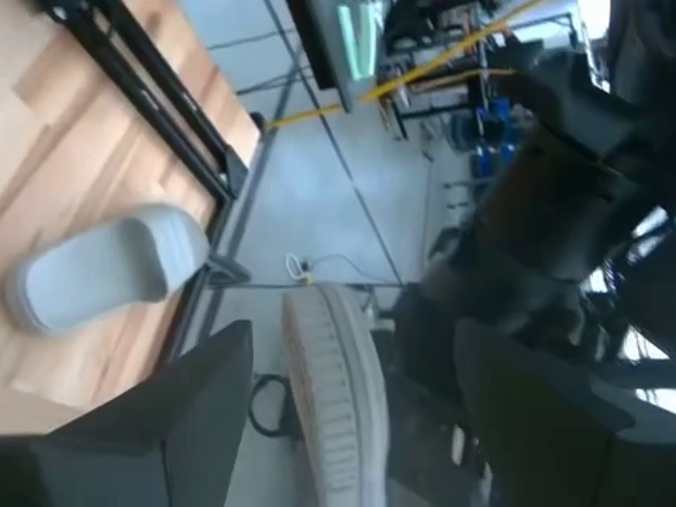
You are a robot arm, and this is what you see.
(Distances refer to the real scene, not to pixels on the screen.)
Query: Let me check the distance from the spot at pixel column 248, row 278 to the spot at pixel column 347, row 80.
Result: 0.406 m
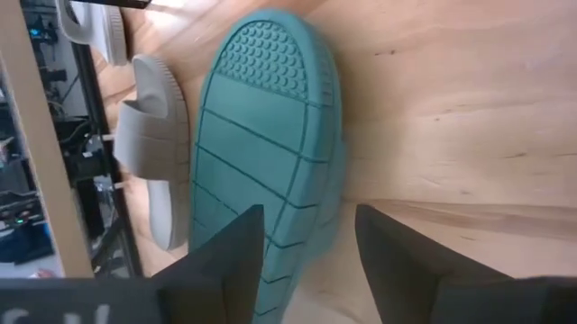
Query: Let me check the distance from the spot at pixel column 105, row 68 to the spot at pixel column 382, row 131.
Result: 0.585 m
